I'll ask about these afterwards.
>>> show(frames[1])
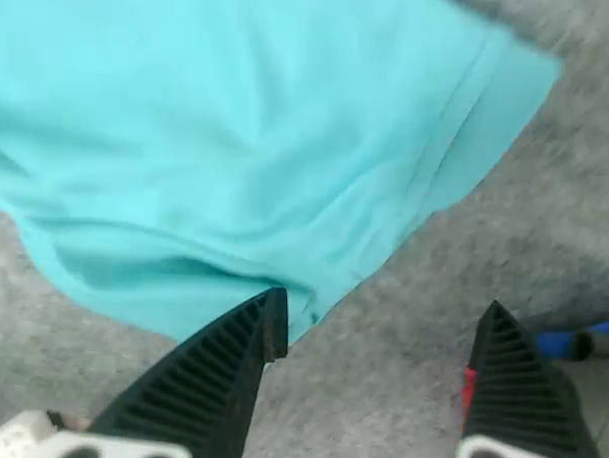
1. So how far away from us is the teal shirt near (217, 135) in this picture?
190 millimetres
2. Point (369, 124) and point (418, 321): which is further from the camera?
point (418, 321)
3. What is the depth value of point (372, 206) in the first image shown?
199 millimetres
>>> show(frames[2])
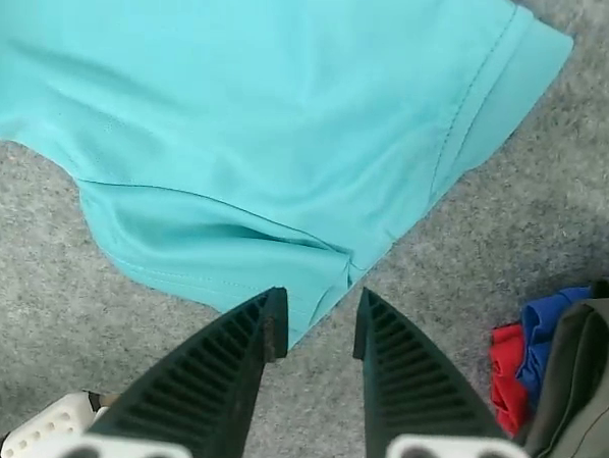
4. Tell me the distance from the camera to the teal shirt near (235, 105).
211 millimetres
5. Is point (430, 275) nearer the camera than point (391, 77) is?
no
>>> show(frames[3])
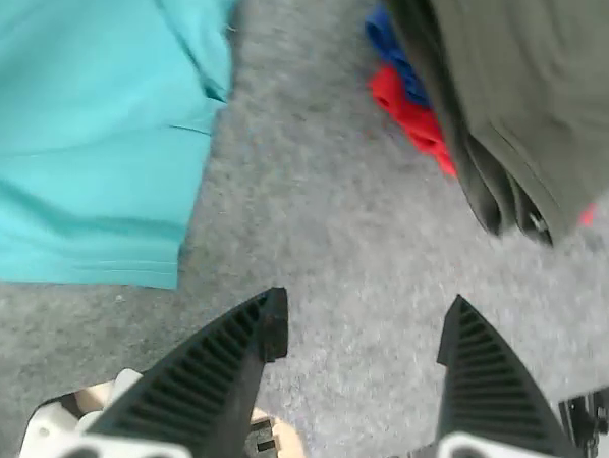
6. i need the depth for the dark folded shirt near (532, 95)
212 millimetres
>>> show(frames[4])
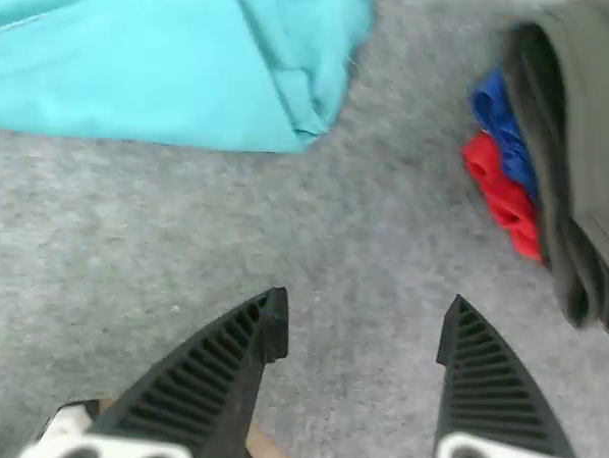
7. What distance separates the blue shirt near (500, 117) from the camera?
223 millimetres
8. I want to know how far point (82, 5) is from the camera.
210 millimetres
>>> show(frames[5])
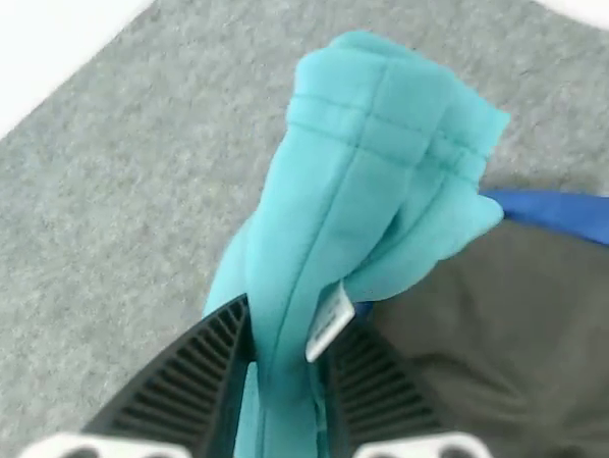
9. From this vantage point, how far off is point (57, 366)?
311 millimetres
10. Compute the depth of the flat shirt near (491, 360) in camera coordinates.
227 millimetres
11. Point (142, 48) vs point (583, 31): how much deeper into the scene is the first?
69 millimetres
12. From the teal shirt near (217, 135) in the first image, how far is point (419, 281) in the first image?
113 millimetres
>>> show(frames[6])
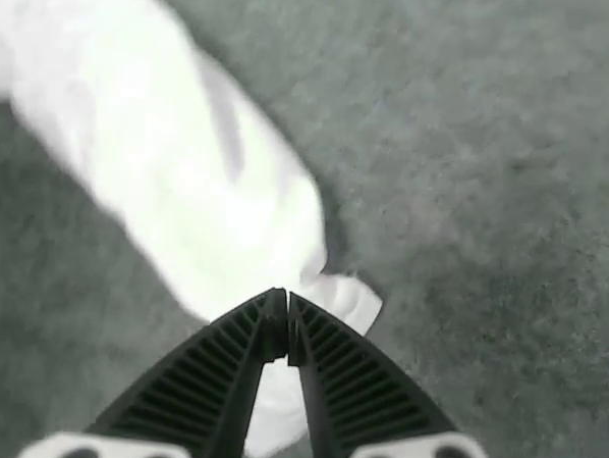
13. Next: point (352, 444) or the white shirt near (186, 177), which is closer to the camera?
point (352, 444)
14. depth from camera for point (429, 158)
267 millimetres
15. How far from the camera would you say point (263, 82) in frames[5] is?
358 millimetres
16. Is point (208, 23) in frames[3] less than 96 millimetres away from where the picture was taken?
no
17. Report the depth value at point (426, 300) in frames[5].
247 millimetres
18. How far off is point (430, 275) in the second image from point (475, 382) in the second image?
78 millimetres
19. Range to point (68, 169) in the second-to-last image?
363 millimetres
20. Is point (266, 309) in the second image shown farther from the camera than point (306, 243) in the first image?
no
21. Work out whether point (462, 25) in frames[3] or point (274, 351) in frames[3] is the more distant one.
point (462, 25) in frames[3]
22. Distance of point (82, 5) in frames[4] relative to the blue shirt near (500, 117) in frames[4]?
202 millimetres
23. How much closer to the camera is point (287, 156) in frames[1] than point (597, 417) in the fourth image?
85 millimetres
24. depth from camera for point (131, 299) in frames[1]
225 millimetres
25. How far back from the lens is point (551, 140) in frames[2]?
217 millimetres
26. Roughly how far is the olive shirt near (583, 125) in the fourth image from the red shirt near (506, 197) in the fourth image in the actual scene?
58 millimetres
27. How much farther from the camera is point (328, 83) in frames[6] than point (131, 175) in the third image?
45 millimetres
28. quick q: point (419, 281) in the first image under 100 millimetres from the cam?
no
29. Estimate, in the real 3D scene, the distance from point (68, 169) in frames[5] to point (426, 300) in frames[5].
287 millimetres
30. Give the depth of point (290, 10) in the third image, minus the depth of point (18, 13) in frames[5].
-151 millimetres
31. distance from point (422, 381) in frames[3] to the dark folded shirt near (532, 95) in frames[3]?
170 millimetres
